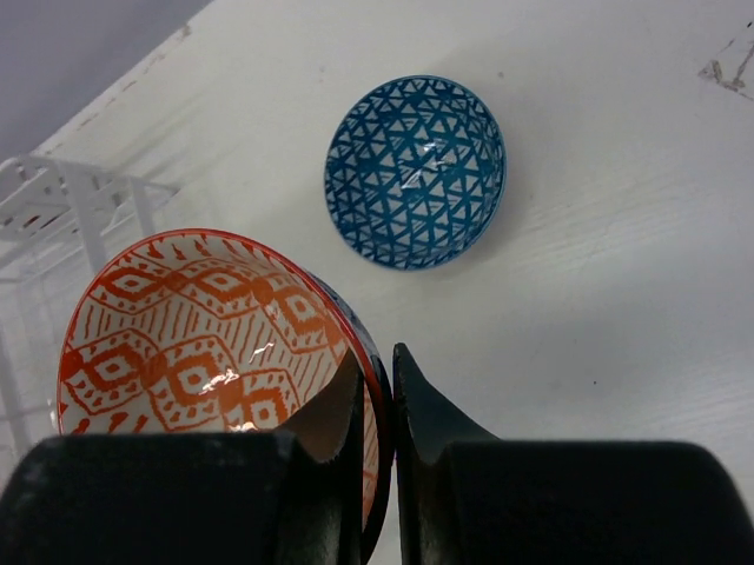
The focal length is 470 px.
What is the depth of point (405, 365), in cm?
12.4
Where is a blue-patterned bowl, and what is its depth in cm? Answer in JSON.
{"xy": [415, 170], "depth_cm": 32.5}
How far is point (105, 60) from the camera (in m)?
0.464
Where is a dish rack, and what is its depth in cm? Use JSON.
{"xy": [53, 250], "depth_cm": 50.9}
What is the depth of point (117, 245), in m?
0.458
